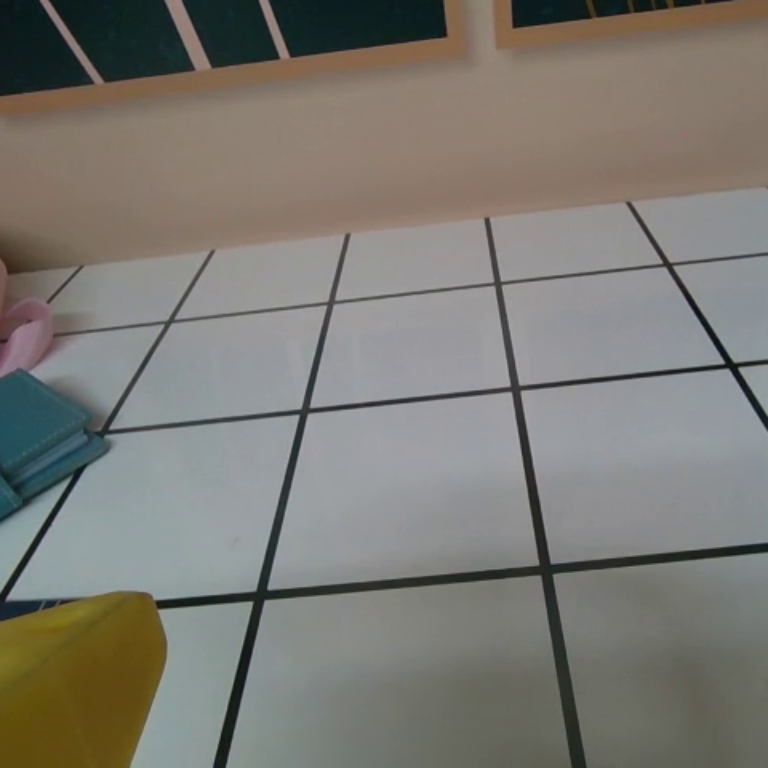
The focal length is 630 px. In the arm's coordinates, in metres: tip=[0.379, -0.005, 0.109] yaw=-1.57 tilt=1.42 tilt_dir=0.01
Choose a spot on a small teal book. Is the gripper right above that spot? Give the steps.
Small teal book: at (0, 455)
Spot straight below the gripper: below the image
Gap right in the image ≈ -0.215 m
Gap up in the image ≈ 0.154 m
Image right, in the arm's axes = (cos(yaw), sin(yaw)) = (cos(-1.57), sin(-1.57)) = (0.001, -1.000)
Image up, in the arm's axes = (-sin(yaw), cos(yaw)) = (1.000, 0.001)
Move = gap right · image right + gap up · image up = -0.215 · (0.001, -1.000) + 0.154 · (1.000, 0.001) = (0.154, 0.215) m
Target = tip + move = (0.379, -0.005) + (0.154, 0.215) = (0.533, 0.210) m
Distance to move = √(0.154² + 0.215²) = 0.264 m
Lined up (within 0.02 m)? 0.264 ≥ 0.02, so no
